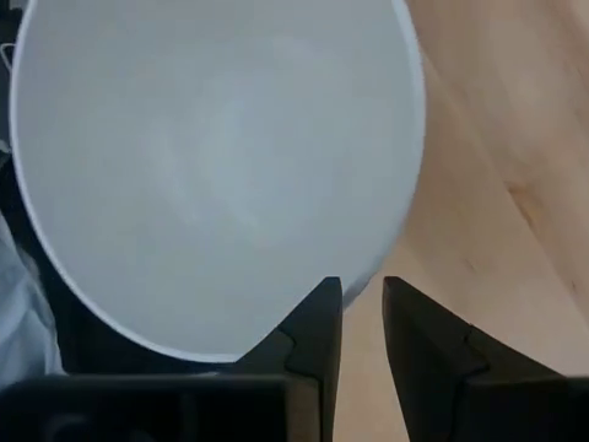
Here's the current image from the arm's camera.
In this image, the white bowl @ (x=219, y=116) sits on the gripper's left.
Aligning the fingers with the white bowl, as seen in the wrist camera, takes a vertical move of 3.9 cm up.
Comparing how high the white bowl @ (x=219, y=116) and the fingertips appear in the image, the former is higher.
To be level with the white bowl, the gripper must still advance 8.2 cm.
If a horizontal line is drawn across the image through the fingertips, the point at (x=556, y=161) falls above it.
